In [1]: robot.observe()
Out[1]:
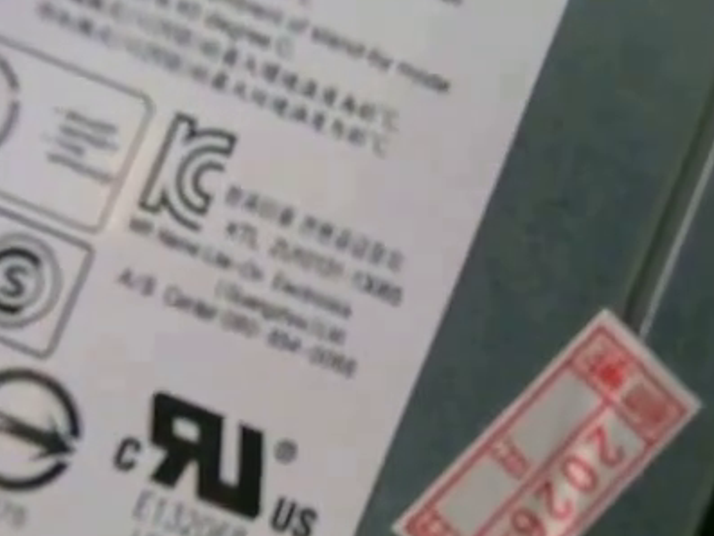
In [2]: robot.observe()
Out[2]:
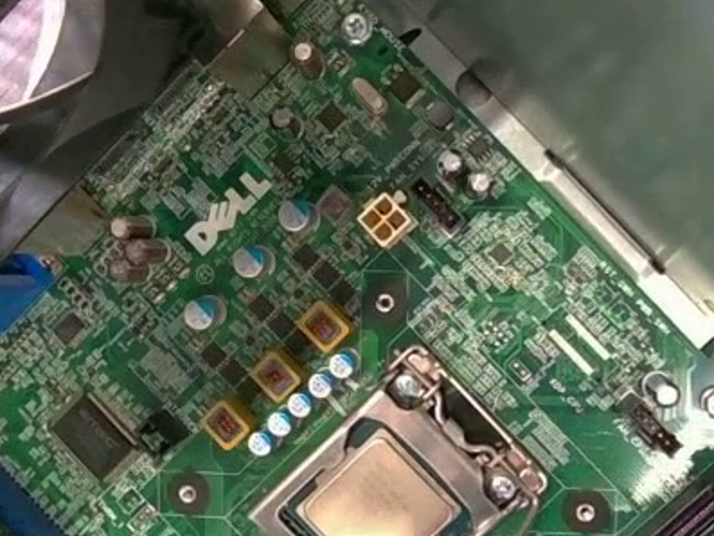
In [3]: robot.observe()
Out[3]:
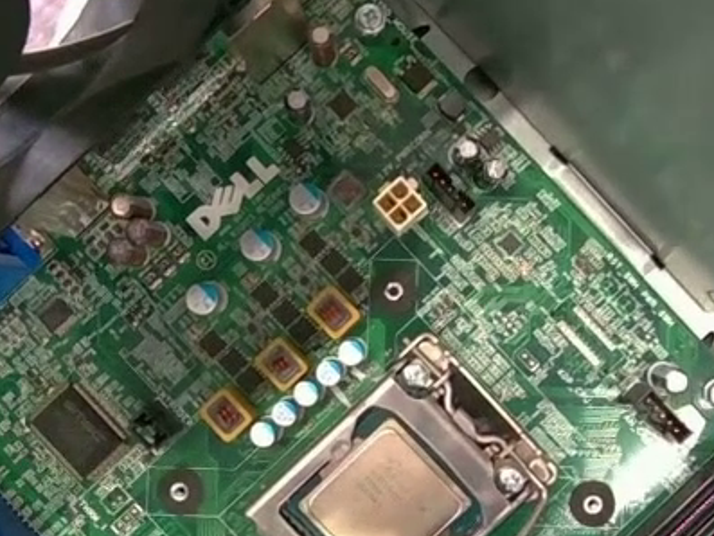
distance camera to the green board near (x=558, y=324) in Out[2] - 18cm.
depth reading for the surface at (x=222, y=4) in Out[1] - 4cm.
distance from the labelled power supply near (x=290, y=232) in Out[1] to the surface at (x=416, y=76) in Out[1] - 1cm.
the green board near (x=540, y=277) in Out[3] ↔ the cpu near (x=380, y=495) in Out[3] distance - 7cm.
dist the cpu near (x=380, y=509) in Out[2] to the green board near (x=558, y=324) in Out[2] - 7cm.
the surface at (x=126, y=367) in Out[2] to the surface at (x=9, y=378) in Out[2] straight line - 3cm.
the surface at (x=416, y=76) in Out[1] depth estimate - 4cm.
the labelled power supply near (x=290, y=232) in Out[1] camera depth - 4cm.
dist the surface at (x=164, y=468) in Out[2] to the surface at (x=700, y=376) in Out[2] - 14cm.
